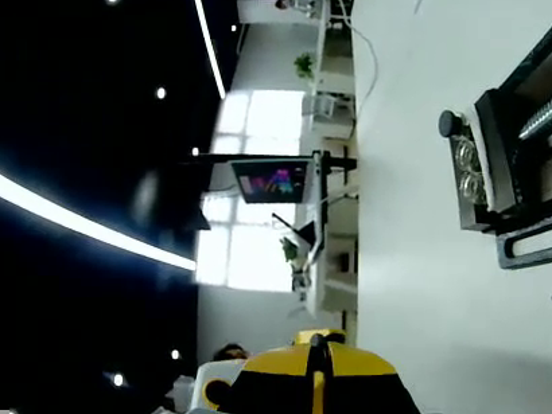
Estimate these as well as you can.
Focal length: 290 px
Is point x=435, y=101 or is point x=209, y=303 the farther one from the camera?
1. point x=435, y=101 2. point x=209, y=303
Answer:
2
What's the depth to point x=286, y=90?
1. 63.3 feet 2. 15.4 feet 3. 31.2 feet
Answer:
2
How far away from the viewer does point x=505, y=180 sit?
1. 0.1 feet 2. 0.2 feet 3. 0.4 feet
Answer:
3
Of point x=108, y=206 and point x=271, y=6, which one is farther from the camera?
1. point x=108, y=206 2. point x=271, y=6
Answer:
2
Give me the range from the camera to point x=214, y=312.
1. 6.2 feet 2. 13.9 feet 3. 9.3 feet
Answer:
2
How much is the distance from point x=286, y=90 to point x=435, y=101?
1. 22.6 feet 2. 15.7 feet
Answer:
2
